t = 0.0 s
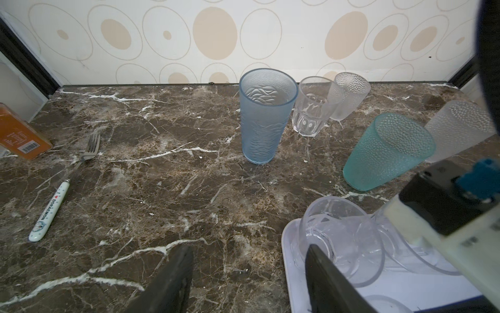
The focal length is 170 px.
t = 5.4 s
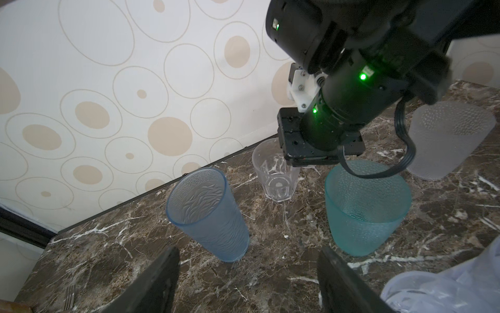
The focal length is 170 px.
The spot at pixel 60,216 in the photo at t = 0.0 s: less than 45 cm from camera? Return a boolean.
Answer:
true
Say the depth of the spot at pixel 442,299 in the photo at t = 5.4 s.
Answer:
~19.0 cm
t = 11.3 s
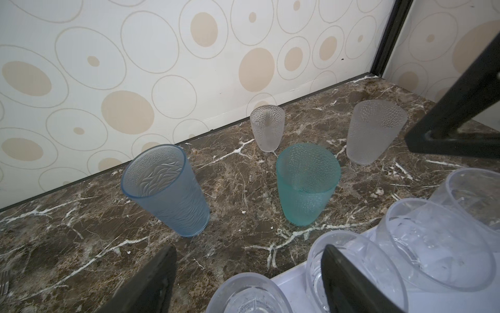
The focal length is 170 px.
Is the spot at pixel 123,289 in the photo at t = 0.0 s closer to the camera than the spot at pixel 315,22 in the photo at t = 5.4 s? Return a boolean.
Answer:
false
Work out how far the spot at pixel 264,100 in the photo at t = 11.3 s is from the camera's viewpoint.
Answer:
~53.6 cm
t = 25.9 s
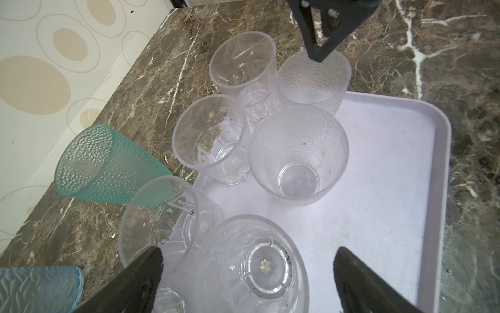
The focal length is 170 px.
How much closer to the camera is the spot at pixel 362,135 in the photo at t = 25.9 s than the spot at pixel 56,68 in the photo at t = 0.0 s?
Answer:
21.9 cm
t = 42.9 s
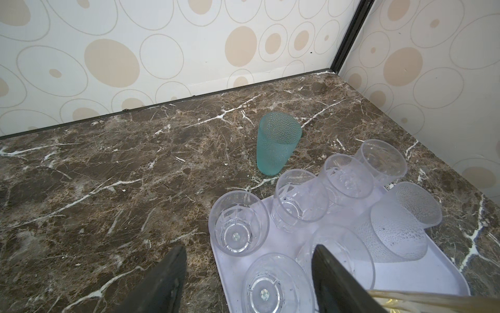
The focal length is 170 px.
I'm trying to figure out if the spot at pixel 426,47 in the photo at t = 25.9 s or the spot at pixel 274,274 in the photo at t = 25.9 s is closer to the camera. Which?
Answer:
the spot at pixel 274,274 in the photo at t = 25.9 s
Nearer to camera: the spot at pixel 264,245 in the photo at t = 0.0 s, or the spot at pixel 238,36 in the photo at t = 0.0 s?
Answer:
the spot at pixel 264,245 in the photo at t = 0.0 s
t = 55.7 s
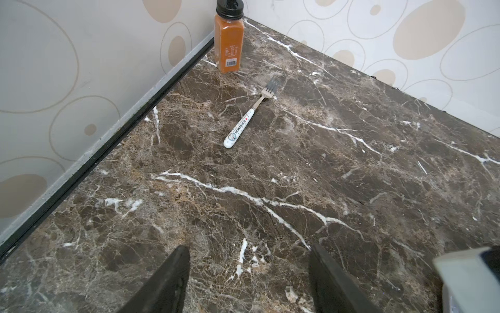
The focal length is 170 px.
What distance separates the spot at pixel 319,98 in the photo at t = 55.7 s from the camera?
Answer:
~36.8 cm
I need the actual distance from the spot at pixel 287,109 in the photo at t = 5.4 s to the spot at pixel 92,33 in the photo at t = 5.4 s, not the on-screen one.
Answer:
~36.5 cm
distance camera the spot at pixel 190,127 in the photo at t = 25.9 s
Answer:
~20.7 cm
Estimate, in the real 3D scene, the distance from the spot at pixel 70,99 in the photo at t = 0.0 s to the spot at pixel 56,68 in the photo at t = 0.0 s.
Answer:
~10.6 cm
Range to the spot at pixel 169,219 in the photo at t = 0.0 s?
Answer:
~27.5 cm
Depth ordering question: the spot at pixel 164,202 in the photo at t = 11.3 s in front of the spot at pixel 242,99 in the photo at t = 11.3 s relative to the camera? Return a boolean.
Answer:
true
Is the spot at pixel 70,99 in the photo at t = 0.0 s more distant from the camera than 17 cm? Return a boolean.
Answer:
true
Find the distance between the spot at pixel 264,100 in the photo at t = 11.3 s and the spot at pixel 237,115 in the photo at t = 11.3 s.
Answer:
~9.2 cm
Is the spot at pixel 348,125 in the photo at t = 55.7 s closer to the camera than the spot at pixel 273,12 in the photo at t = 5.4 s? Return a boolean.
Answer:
false
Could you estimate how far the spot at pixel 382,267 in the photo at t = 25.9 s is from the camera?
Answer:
~17.0 cm
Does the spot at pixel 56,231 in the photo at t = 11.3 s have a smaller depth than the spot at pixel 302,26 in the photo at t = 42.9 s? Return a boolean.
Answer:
true
